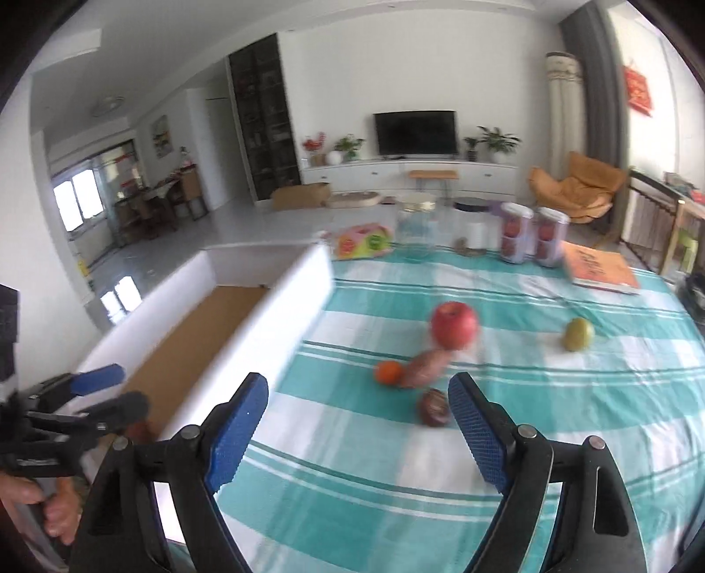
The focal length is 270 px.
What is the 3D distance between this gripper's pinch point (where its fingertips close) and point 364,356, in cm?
22.6

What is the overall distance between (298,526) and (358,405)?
152 mm

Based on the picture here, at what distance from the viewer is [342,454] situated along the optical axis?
24.6 centimetres

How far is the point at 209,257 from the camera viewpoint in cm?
53.8

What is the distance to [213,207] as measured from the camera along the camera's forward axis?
373.5 centimetres

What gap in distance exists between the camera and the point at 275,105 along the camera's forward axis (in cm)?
245.8

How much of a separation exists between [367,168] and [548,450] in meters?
2.95

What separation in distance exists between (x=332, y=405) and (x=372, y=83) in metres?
3.10

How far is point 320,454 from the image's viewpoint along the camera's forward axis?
0.25 m

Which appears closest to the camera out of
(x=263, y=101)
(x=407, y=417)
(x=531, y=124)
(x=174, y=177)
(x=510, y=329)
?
(x=407, y=417)

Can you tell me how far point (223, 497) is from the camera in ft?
0.67

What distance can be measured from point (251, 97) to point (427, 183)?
2396 mm

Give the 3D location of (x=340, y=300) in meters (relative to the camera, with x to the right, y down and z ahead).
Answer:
(-0.027, -0.005, 0.460)

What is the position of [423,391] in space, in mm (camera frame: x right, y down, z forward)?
(77, 101, 296)

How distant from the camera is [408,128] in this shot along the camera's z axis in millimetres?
2366

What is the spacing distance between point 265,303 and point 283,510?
23.0 cm

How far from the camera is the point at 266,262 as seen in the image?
0.50 m

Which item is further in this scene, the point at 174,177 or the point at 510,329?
the point at 174,177

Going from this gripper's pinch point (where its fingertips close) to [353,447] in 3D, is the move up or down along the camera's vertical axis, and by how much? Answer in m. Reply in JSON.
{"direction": "down", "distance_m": 0.111}

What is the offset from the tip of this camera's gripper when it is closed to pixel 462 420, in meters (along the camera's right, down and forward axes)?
(0.040, 0.009, -0.036)

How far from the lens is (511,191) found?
2261mm

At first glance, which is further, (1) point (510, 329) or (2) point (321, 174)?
(2) point (321, 174)

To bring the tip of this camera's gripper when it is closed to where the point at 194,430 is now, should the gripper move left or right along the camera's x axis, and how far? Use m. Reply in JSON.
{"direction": "left", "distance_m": 0.052}

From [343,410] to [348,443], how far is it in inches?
1.68

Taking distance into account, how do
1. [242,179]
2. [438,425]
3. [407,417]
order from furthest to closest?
[242,179] > [407,417] > [438,425]

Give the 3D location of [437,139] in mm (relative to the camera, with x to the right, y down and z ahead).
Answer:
(832, -1695, 2337)

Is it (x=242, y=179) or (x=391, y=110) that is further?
(x=242, y=179)
